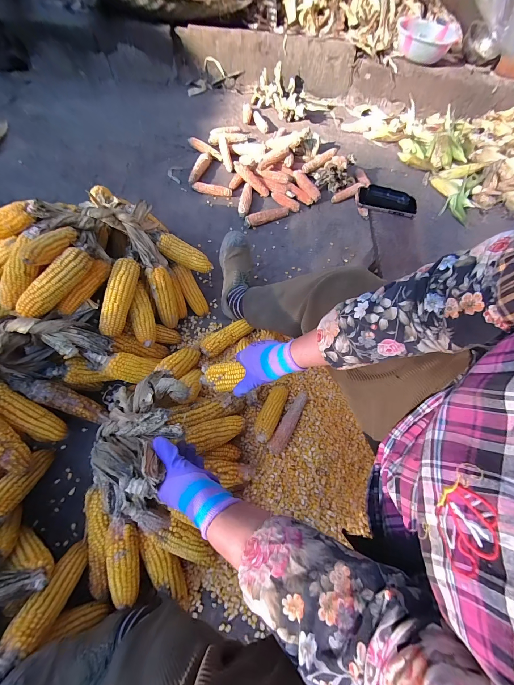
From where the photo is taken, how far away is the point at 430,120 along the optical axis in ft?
5.465

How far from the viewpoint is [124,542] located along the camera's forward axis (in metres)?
0.496

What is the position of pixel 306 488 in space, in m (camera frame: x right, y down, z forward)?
(0.111, 0.328, 0.618)

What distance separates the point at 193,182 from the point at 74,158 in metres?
0.530

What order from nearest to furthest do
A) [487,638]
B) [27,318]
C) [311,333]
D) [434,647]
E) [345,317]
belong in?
[487,638] → [434,647] → [345,317] → [311,333] → [27,318]

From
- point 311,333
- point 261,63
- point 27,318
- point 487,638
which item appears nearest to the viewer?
point 487,638

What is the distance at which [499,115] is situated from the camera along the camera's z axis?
1656mm

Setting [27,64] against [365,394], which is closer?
[365,394]

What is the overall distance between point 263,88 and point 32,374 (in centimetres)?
190.8

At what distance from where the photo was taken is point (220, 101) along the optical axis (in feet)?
5.192

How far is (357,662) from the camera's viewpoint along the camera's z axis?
203 mm

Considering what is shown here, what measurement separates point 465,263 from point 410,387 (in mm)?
201

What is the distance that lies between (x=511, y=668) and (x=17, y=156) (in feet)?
5.891

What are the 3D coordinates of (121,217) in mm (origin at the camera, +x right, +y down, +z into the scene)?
(-333, -307, 674)

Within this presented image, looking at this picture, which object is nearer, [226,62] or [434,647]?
[434,647]

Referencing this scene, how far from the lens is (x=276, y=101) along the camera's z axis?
1560 millimetres

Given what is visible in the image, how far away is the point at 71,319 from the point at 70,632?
22.61 inches

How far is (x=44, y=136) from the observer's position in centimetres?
128.0

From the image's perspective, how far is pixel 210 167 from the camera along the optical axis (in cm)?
123.1

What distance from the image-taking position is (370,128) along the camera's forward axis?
152.8 cm

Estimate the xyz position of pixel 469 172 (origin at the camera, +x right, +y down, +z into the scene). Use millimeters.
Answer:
(1022, -818, 1325)

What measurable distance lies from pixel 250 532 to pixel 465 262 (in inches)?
14.25

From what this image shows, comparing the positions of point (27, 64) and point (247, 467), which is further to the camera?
point (27, 64)
